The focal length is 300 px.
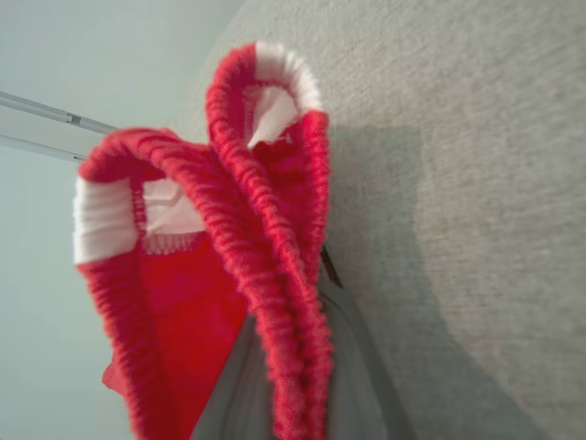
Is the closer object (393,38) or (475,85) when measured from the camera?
(475,85)

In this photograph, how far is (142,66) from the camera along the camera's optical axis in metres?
0.720

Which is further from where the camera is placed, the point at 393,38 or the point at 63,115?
the point at 63,115

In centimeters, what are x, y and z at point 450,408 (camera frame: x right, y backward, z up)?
(4.1, -7.7, -4.9)

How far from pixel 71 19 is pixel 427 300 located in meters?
0.825

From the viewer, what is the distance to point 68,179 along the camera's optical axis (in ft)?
2.785

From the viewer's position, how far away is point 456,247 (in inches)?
3.16

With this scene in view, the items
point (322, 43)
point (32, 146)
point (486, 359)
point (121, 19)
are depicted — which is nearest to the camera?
point (486, 359)

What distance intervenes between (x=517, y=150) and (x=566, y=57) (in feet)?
0.077

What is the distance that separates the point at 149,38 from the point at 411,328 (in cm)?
78.3

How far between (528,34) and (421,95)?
0.096 feet

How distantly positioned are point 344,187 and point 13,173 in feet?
3.320

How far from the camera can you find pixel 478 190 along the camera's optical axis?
7.8 cm

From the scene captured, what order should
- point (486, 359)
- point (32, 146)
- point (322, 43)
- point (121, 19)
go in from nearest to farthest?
point (486, 359) → point (322, 43) → point (121, 19) → point (32, 146)

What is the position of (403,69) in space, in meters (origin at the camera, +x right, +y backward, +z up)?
(0.037, -0.099, 0.050)

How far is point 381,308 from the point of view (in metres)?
0.093

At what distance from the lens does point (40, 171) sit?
81.0 centimetres

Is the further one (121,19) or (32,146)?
(32,146)

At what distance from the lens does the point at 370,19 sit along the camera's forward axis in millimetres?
114

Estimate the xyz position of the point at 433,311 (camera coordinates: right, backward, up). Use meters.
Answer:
(0.038, -0.082, -0.025)

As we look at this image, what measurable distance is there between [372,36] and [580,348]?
113 mm

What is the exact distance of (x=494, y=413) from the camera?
0.229 feet

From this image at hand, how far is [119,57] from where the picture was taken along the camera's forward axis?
0.690 metres
